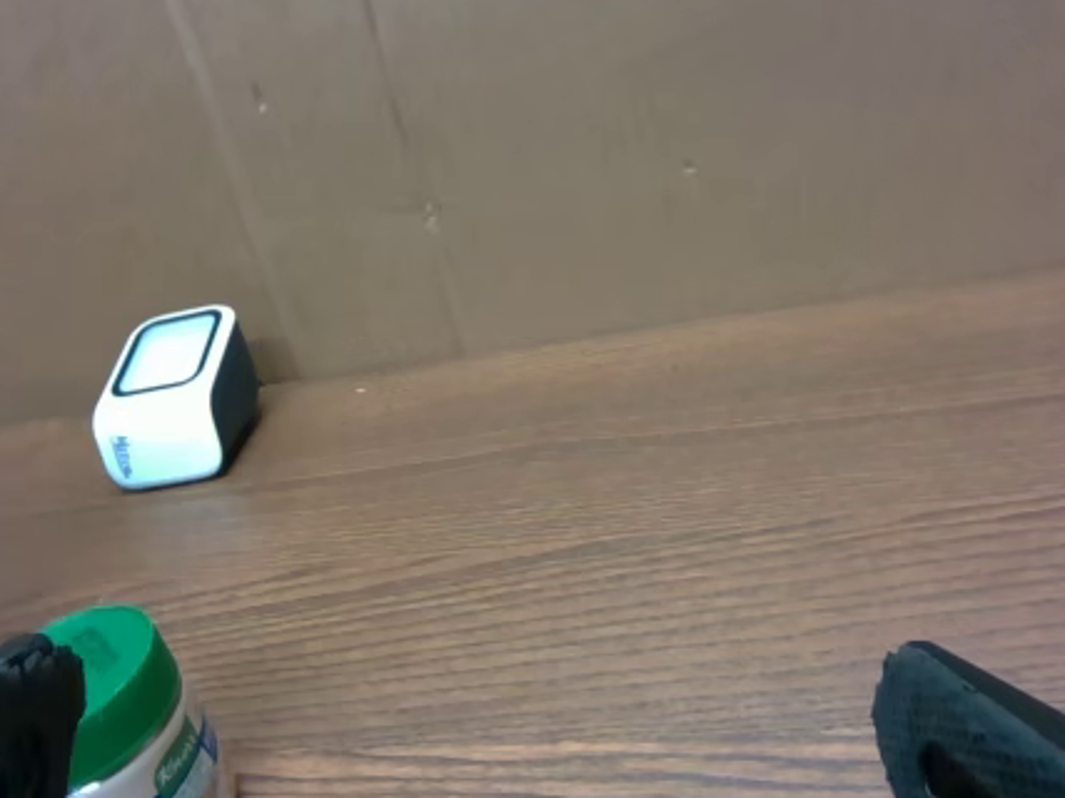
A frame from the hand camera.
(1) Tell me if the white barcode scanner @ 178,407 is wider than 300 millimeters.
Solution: No
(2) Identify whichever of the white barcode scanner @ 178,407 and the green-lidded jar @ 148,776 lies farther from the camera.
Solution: white barcode scanner
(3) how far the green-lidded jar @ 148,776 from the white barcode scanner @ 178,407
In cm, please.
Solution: 32
